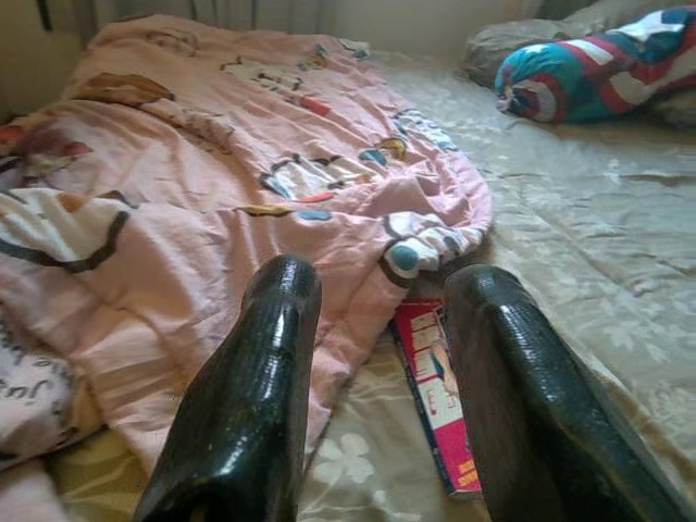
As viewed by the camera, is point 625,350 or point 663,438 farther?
point 625,350

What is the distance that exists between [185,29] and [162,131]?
595 millimetres

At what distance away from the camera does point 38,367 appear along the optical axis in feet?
0.975

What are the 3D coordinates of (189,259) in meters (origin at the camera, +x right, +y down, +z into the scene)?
(-0.135, 0.000, 0.372)

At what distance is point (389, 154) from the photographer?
79.0 cm

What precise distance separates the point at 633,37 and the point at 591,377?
1.407 metres

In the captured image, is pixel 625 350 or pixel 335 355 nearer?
pixel 335 355

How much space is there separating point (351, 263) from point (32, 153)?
0.505 m

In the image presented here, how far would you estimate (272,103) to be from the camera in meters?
0.850

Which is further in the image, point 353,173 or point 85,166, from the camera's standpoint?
point 353,173

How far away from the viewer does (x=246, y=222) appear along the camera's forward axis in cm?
43.2

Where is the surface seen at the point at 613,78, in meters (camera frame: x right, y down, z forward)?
(0.678, -0.461, 1.100)

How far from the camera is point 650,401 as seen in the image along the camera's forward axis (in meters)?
0.438

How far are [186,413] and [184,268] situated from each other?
1.047 ft

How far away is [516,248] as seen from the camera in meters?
0.630

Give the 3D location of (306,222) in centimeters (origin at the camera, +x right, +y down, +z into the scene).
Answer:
(-4.3, -3.8, 45.2)

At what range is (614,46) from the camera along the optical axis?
1109 millimetres

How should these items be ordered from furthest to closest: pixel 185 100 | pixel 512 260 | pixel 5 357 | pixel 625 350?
pixel 185 100 > pixel 512 260 > pixel 625 350 > pixel 5 357

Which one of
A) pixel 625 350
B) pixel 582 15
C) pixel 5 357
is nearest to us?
pixel 5 357

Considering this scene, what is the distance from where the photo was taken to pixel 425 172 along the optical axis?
0.719m

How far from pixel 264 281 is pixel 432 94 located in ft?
3.976

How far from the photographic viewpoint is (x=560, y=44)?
1.101 meters

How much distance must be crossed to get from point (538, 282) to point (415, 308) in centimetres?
20.7
